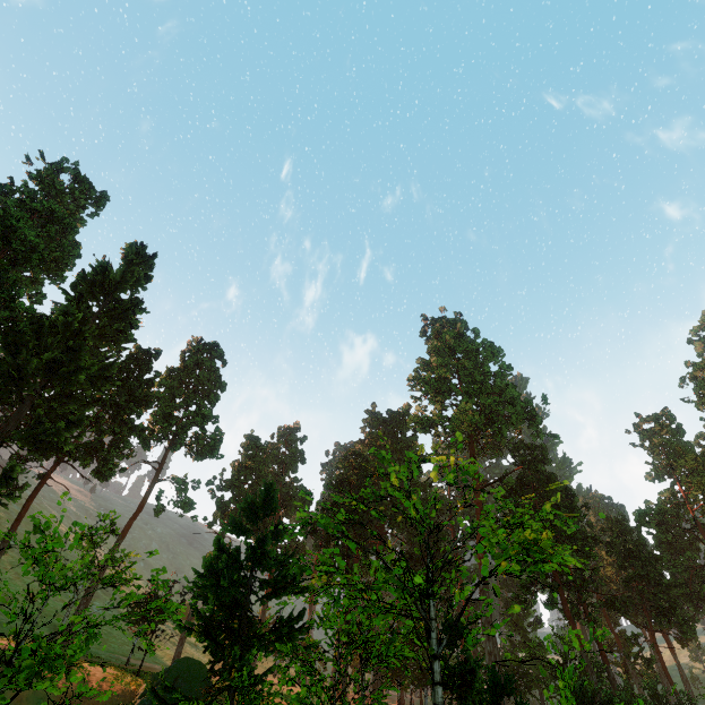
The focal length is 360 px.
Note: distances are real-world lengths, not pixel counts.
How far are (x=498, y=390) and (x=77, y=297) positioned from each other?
1956 inches

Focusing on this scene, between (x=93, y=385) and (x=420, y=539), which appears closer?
(x=420, y=539)

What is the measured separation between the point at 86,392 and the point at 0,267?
10864 mm

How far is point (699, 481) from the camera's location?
1755 inches

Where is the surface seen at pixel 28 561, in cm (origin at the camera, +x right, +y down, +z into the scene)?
(-663, 430, 744)

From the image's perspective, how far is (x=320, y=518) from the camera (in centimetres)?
1344

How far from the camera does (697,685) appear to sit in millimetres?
62857

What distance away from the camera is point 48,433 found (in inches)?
970

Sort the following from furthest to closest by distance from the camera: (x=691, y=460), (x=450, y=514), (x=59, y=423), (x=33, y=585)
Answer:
1. (x=450, y=514)
2. (x=691, y=460)
3. (x=33, y=585)
4. (x=59, y=423)

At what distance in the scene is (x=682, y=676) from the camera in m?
52.6

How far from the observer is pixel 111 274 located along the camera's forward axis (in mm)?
33273

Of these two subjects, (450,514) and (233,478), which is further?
(450,514)

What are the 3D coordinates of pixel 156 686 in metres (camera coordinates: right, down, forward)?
(-11.04, 18.90, 20.47)

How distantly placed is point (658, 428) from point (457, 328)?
32281 millimetres

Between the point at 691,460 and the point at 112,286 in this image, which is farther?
the point at 691,460

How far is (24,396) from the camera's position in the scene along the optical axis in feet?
95.0

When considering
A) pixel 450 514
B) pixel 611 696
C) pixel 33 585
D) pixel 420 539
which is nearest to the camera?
pixel 420 539

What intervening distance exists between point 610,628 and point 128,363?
260 ft

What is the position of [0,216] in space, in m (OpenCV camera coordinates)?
(-27.99, -10.79, 28.96)

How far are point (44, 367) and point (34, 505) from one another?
5629 centimetres

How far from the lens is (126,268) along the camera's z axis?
3625cm

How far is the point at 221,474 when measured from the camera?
43.4 metres

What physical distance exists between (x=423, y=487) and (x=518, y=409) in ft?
59.8
